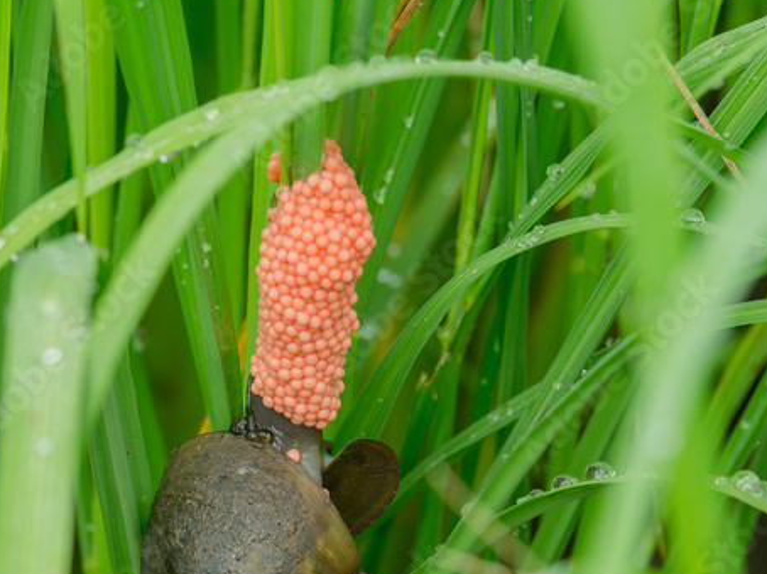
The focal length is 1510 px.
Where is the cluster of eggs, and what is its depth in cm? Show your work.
Pixel: (308, 289)
Endpoints: (294, 421), (328, 140)
Size in the image = √((328 - 294)² + (421 - 140)²) = 283 px
Real size ≈ 4.2 cm
Distance = focal length · real size / size in the image = 1510 · 4.2 / 283 = 22.4 cm
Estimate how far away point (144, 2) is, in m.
0.24
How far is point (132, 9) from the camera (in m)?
0.23
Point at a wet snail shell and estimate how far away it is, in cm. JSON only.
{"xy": [269, 559], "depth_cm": 23.1}
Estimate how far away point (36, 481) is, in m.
0.17
